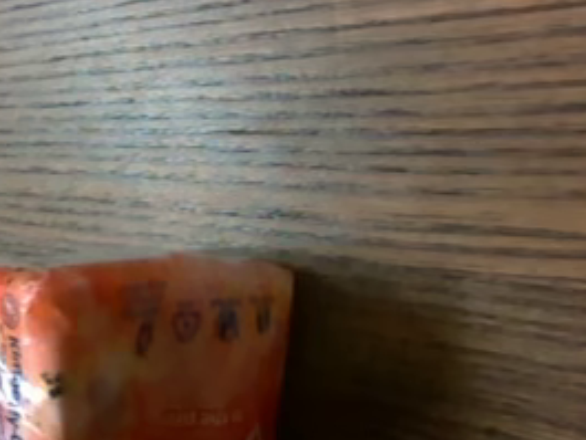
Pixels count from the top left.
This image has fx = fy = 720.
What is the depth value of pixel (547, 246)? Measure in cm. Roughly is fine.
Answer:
10cm
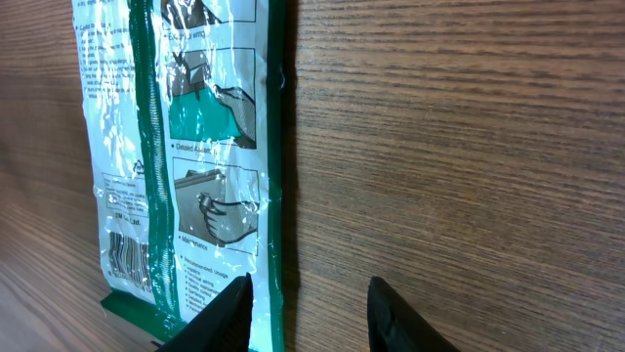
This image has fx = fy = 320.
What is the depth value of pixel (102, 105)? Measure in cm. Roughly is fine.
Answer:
17cm
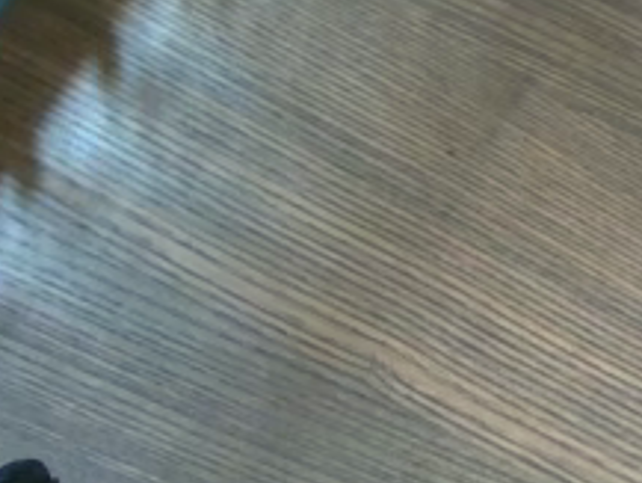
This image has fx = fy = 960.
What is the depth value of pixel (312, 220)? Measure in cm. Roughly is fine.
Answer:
28cm
